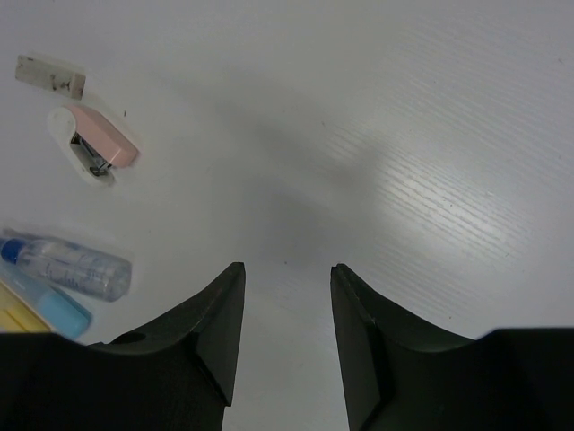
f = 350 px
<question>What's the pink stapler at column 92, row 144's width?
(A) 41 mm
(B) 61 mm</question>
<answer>(A) 41 mm</answer>
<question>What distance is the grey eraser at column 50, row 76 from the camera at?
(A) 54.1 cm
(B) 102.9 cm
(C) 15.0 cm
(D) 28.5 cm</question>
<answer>(D) 28.5 cm</answer>
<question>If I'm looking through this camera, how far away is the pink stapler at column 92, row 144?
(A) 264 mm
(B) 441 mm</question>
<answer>(A) 264 mm</answer>
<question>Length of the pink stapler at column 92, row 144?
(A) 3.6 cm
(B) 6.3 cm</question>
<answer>(B) 6.3 cm</answer>
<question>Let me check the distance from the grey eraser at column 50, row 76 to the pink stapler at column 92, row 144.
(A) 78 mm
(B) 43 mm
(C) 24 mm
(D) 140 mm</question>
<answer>(A) 78 mm</answer>
